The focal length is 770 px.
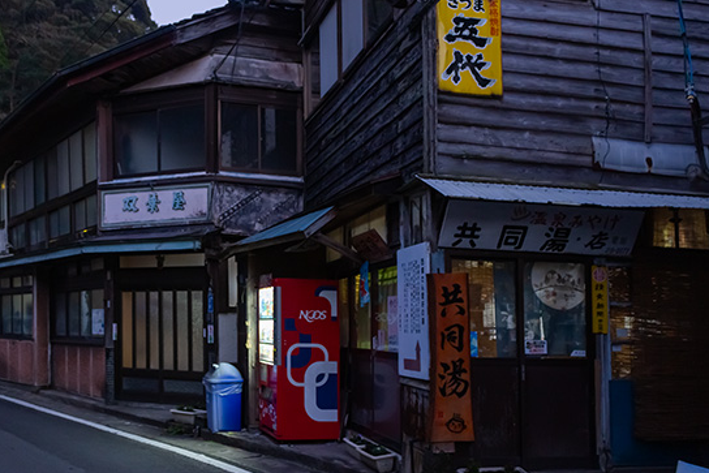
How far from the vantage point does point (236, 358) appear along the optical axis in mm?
14191

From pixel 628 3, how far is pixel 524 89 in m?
1.81

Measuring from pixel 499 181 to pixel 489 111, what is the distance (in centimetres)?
88

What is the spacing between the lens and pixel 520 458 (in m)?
8.66

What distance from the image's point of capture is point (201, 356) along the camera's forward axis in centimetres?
1521

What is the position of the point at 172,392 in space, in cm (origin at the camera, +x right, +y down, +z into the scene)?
(-368, 317, 1544)

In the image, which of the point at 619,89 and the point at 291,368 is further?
the point at 291,368

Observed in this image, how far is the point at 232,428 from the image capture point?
465 inches

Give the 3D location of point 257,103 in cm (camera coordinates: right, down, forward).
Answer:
(-196, -269, 1547)

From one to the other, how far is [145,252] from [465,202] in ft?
27.0

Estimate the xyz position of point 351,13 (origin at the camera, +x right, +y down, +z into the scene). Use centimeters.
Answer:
(-5, -349, 1200)

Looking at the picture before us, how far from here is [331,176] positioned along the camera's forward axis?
13.1m

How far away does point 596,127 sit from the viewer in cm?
917

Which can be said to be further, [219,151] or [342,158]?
[219,151]

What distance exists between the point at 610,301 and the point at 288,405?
15.2ft

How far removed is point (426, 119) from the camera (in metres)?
8.59

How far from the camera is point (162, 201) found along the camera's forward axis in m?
15.4

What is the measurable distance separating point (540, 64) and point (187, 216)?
8.38 m

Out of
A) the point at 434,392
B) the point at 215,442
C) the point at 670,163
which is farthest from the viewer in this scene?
the point at 215,442

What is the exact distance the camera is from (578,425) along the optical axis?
8.91 meters

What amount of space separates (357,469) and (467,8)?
5520 millimetres

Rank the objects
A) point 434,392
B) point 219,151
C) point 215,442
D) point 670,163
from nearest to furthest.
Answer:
point 434,392, point 670,163, point 215,442, point 219,151

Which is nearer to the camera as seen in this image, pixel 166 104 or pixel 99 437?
pixel 99 437
